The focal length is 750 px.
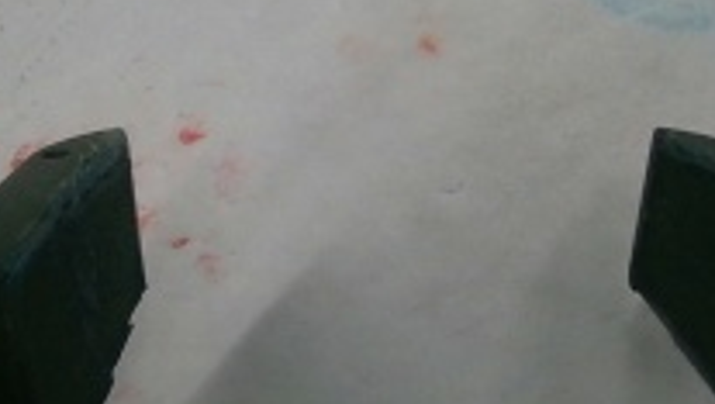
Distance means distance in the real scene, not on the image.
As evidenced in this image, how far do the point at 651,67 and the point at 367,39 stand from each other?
4.9 cm

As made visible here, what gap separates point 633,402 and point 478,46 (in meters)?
0.07

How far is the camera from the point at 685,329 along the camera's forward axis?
9.1 cm

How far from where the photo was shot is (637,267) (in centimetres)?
10.8

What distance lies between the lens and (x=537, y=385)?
0.344ft

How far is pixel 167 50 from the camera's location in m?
0.14

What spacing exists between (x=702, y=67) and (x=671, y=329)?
4.8 cm

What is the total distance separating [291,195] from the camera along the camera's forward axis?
0.13 meters

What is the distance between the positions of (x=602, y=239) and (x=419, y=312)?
0.03 meters

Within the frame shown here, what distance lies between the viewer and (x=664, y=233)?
9.3cm

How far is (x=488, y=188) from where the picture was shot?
12.1cm

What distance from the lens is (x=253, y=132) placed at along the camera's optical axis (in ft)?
0.44

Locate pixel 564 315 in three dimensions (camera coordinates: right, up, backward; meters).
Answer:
(0.030, -0.017, -0.109)

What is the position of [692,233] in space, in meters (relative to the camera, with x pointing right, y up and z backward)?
(0.039, -0.004, -0.088)

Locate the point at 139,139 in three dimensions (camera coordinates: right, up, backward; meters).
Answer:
(-0.039, 0.011, -0.136)

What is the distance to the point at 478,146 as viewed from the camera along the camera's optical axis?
12.5cm

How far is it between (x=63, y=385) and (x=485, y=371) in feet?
0.19

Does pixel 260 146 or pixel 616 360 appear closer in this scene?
pixel 616 360

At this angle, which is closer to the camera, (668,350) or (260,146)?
(668,350)

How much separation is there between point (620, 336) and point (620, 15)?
5.9 cm
